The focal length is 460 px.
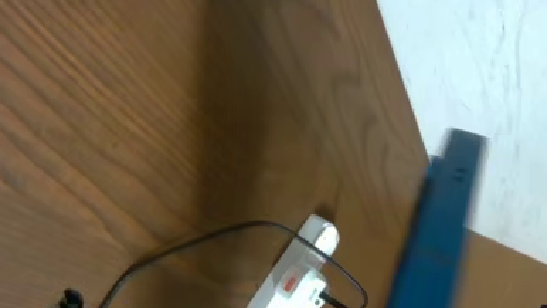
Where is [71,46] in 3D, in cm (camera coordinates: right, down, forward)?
(-12.5, -6.7, 30.2)

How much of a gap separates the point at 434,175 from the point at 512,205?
712mm

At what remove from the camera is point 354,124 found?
0.559m

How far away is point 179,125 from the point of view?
0.381m

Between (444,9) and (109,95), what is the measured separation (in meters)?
0.318

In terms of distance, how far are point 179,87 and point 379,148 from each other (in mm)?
336

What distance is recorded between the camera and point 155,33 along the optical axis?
338mm

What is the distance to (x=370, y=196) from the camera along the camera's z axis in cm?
65.5

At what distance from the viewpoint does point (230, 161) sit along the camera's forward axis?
1.426 ft

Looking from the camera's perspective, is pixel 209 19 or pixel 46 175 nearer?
pixel 46 175

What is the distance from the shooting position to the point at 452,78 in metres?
0.530

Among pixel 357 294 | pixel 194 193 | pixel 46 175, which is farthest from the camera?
pixel 357 294

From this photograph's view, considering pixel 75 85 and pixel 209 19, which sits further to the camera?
pixel 209 19

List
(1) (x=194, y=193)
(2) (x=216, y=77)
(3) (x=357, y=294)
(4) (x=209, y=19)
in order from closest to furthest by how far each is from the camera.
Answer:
1. (4) (x=209, y=19)
2. (2) (x=216, y=77)
3. (1) (x=194, y=193)
4. (3) (x=357, y=294)

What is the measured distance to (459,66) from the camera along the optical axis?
1.640ft

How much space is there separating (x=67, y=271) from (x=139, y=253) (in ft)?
0.193

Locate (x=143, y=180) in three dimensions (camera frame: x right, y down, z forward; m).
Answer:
(-0.102, 0.022, 0.376)

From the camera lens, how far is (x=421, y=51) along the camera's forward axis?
0.526m

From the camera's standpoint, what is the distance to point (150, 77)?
13.70 inches

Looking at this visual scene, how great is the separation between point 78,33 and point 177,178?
141 millimetres

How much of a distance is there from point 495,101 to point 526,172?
146 millimetres

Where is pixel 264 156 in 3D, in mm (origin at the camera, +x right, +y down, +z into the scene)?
(-8, 3, 466)

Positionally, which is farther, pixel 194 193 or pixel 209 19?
pixel 194 193
